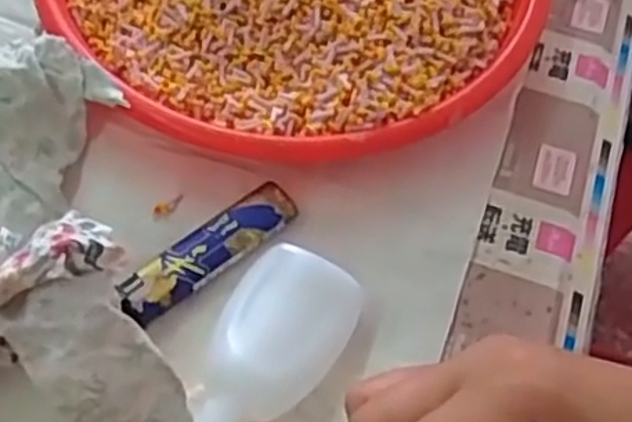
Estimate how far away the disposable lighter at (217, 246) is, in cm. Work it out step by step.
Endpoints: (122, 310), (289, 197)
True size ≈ 8.0 cm
Size in the image = sqrt((289 - 122)^2 + (310 - 197)^2) = 202 px
Focal length ≈ 870 px
Distance from the camera = focal length * true size / size in the image = 870 * 8.0 / 202 = 34.5 cm
